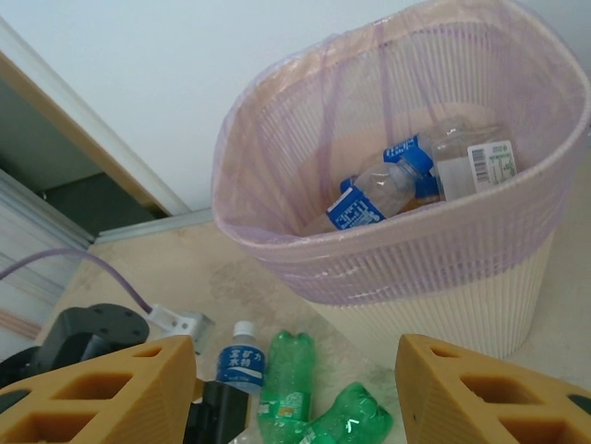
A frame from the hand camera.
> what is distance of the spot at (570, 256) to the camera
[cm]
42.7 cm.
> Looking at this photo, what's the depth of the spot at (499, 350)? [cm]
37.2 cm.
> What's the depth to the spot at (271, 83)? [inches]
14.8 in.
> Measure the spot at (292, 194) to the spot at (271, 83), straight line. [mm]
120 mm.
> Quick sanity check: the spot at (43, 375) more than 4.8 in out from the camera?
No.
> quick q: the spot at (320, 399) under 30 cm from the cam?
No.
